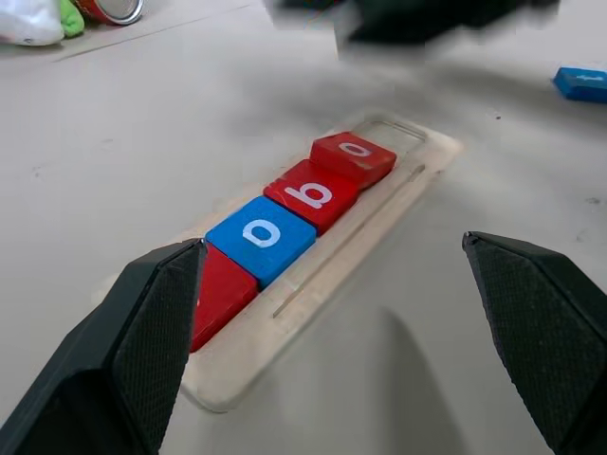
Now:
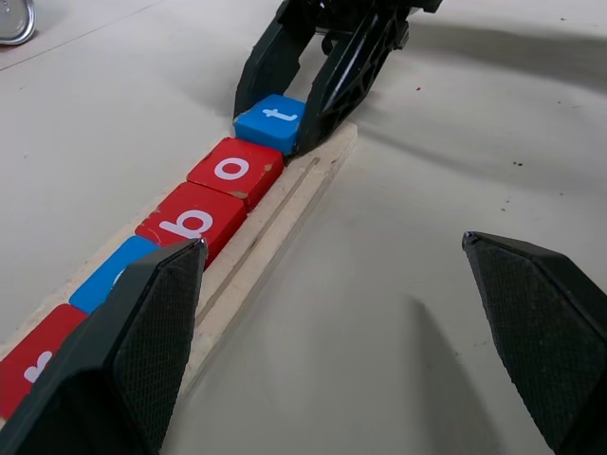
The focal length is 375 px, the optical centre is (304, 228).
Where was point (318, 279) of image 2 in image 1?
[390, 274]
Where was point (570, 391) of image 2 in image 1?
on the gripper
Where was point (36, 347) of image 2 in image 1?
hidden
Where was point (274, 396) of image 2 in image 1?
[344, 368]
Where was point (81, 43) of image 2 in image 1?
[179, 31]
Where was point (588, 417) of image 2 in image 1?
on the gripper
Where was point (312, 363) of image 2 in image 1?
[381, 346]
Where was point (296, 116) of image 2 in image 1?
moved
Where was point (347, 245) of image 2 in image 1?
[419, 249]
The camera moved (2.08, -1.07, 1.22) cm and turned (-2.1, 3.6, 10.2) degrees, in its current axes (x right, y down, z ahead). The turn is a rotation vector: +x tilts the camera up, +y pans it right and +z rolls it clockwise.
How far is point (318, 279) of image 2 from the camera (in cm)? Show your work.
In image 1: (390, 274)
Lens distortion: small
With the camera's turn undone = (390, 274) rotated by (2.1, -3.6, -10.2) degrees = (371, 246)
Disparity in x = 371 - 318 = 53 px
Pixels from centre = 371 - 304 = 67 px
Depth = (focal length × move right - pixels from centre × move ahead) / disparity = (375 × 2.08 - 67 × 1.22) / 53 = (780 - 81.74) / 53 = 698.26 / 53 = 13.2 cm
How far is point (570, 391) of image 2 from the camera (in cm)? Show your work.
In image 1: it moves with the camera, so can't triangulate
Depth ≈ 6.3 cm
